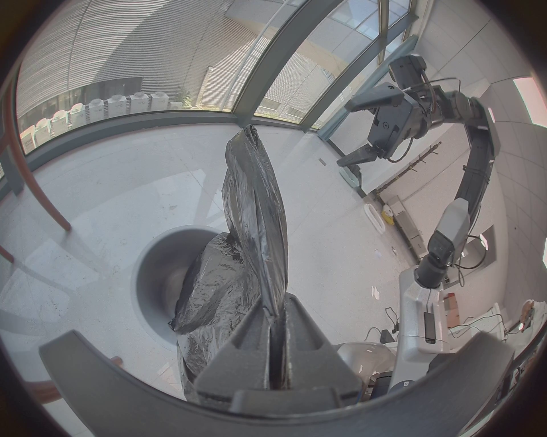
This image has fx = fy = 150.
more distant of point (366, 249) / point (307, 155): point (307, 155)
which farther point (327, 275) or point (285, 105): point (285, 105)
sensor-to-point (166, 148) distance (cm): 62
